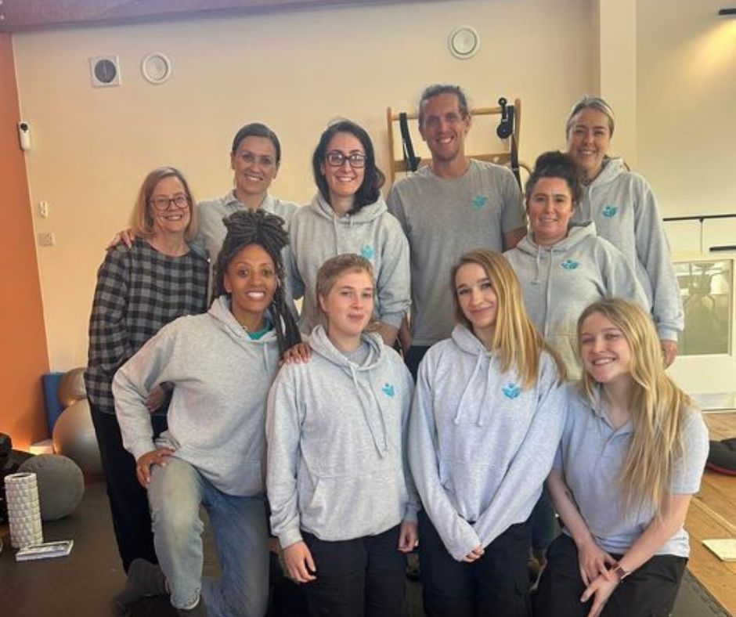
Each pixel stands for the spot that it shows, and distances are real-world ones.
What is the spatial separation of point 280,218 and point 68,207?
337 cm

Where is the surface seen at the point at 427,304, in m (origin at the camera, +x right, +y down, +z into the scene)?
(0.21, -0.01, 2.28)

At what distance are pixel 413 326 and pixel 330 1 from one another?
9.65 feet

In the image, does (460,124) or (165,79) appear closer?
(460,124)

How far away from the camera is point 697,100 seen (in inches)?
182

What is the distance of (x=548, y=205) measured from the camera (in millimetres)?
2000

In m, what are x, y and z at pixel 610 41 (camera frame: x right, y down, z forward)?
(1.57, -1.73, 4.18)

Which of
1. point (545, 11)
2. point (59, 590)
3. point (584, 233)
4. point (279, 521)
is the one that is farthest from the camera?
point (545, 11)

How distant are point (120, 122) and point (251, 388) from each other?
3.47 metres

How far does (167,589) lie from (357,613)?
2.60 feet

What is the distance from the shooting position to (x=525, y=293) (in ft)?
6.64

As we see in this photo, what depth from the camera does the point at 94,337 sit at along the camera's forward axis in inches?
82.0

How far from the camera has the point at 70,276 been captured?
4793 mm

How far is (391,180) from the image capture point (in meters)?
4.68

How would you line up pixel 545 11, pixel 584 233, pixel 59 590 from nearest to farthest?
pixel 584 233, pixel 59 590, pixel 545 11

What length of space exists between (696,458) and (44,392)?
4.29m

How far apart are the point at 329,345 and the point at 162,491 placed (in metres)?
0.63

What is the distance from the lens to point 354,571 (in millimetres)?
1700

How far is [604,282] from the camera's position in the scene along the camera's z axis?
6.72ft

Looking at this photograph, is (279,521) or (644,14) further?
(644,14)

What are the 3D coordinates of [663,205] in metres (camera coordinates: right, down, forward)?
(2.17, -0.75, 4.73)

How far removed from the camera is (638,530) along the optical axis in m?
1.69

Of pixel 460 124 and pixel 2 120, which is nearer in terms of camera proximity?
pixel 460 124
